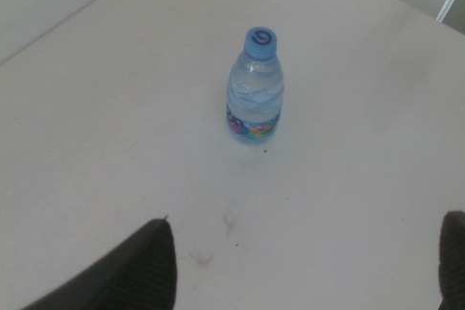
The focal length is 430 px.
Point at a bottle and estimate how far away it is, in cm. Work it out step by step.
Location: (256, 87)
Endpoints: (228, 83), (282, 83)
Span in pixels = 282 - 228 = 54 px
Actual span ≈ 6.0 cm
Distance = focal length * actual span / span in pixels = 430 * 6.0 / 54 = 47.8 cm
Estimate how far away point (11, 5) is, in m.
0.529
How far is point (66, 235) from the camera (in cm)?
47.2
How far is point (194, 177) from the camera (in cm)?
51.9
